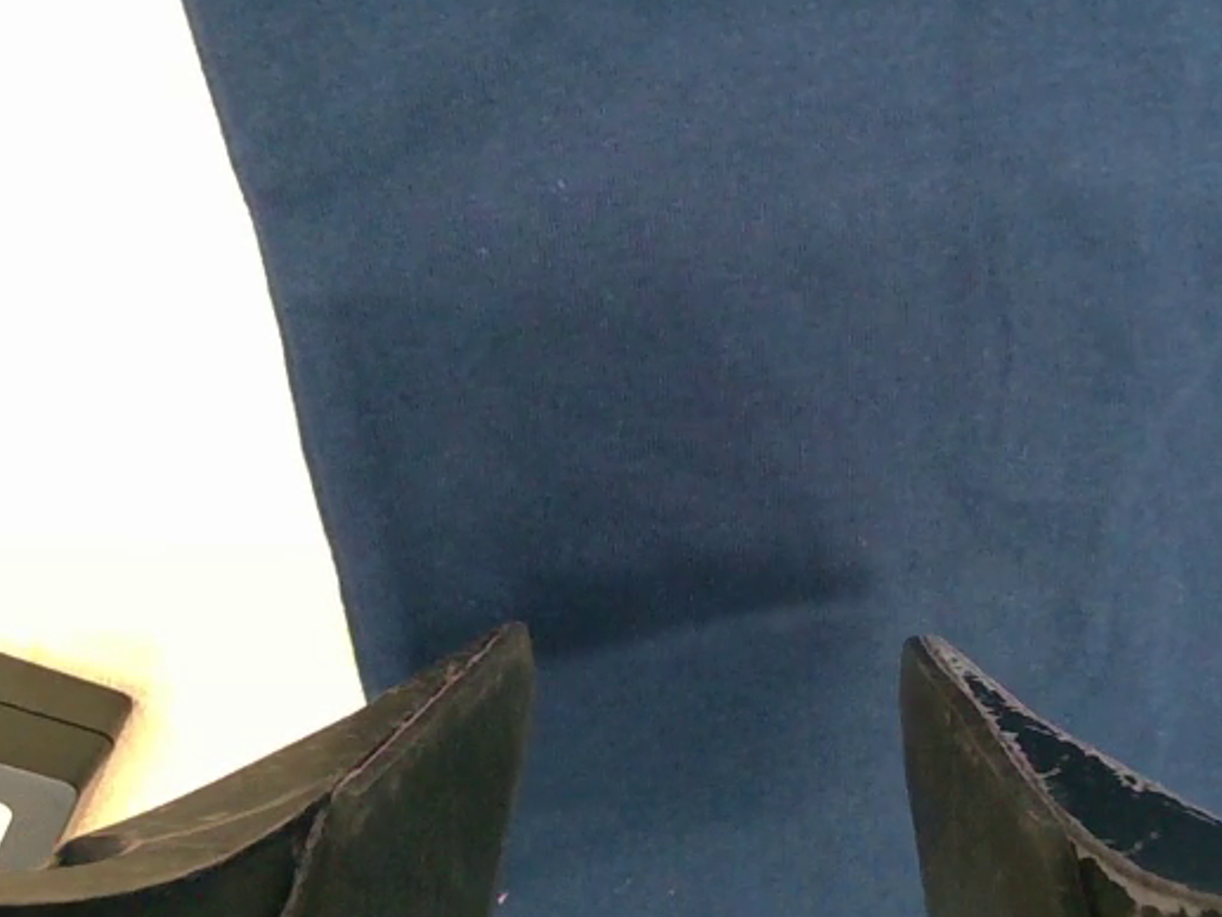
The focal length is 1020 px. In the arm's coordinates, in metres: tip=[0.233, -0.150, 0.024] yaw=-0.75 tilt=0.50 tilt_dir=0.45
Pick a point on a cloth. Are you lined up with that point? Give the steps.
Cloth: at (1074, 289)
Spot straight below the gripper: (699, 601)
Error right in the image ≈ 0.056 m
Error up in the image ≈ 0.048 m
Image right, in the arm's axes = (cos(yaw), sin(yaw)) = (cos(-0.75), sin(-0.75)) = (0.732, -0.682)
Image up, in the arm's axes = (-sin(yaw), cos(yaw)) = (0.682, 0.732)
Move = error right · image right + error up · image up = 0.056 · (0.732, -0.682) + 0.048 · (0.682, 0.732) = (0.074, -0.003) m
Target = tip + move = (0.233, -0.150) + (0.074, -0.003) = (0.307, -0.153) m
Distance to move = √(0.074² + (-0.003)²) = 0.074 m
Lined up (within 0.02 m)? 0.074 ≥ 0.02, so no
